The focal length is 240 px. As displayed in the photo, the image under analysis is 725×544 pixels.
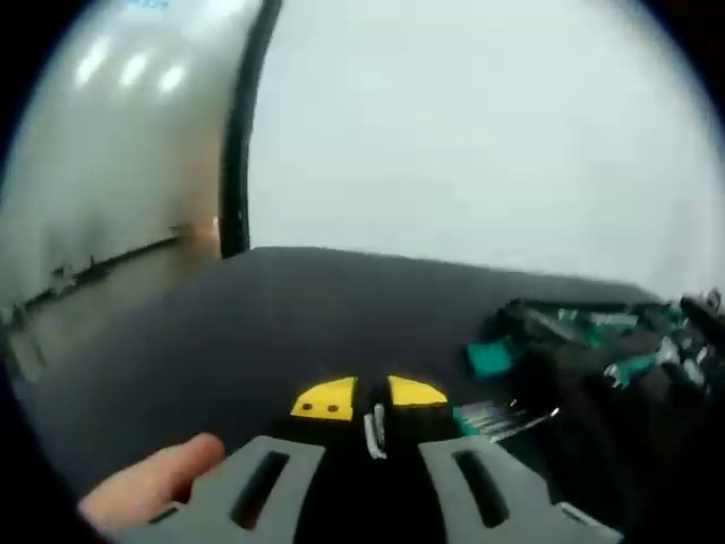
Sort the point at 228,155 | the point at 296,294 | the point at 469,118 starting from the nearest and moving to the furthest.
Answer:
the point at 296,294
the point at 469,118
the point at 228,155

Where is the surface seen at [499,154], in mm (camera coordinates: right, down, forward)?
(279, -248, 410)

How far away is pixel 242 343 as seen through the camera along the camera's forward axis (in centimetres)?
19.1

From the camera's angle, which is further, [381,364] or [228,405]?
[381,364]

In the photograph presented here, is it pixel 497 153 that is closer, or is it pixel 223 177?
pixel 497 153

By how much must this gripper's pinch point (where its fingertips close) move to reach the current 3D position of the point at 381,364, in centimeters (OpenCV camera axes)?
(1.4, 2.2, 5.5)

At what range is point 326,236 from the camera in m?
0.523

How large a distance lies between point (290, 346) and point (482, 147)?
1.629 ft

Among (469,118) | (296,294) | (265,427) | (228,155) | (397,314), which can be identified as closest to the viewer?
(265,427)

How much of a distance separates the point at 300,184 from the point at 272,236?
0.143m

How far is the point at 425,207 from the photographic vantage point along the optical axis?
47.4cm

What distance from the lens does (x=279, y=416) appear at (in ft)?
0.402

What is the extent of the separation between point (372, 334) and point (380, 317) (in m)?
0.036

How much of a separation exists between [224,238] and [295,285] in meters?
0.327

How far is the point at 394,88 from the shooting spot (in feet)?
1.313

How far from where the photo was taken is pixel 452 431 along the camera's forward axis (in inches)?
2.37

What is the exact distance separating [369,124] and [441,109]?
0.156m

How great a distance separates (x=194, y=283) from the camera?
0.309 metres

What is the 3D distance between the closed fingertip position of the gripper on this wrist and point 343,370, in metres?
0.055

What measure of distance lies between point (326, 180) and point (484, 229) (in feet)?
1.159

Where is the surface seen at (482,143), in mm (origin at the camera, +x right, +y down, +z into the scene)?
(240, -269, 410)

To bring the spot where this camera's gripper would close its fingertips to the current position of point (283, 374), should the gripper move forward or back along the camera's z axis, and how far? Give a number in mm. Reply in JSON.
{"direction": "forward", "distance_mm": 37}

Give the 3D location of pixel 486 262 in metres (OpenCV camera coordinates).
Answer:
(0.264, -0.021, 0.486)

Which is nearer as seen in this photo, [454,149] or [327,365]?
[327,365]

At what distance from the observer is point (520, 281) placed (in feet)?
1.220

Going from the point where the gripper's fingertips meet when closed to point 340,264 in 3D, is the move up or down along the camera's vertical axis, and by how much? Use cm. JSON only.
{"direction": "up", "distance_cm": 6.3}

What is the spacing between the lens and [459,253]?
1.610 feet
